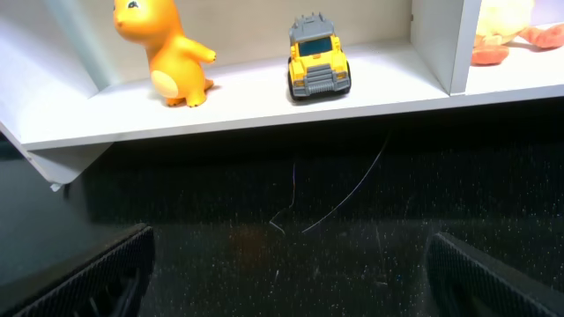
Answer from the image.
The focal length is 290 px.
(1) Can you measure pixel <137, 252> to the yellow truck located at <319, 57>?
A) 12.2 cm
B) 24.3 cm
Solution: B) 24.3 cm
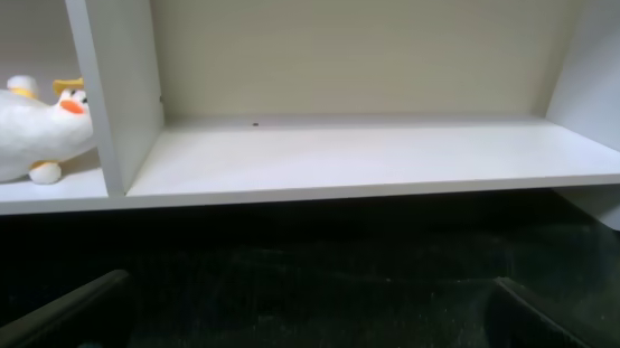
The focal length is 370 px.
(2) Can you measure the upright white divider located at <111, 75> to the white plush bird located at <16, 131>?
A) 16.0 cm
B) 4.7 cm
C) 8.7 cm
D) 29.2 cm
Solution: C) 8.7 cm
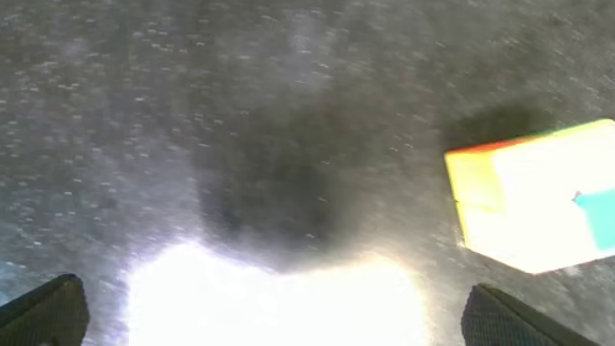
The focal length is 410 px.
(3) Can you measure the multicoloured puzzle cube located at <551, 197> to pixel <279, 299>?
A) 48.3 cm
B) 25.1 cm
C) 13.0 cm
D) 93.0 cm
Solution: C) 13.0 cm
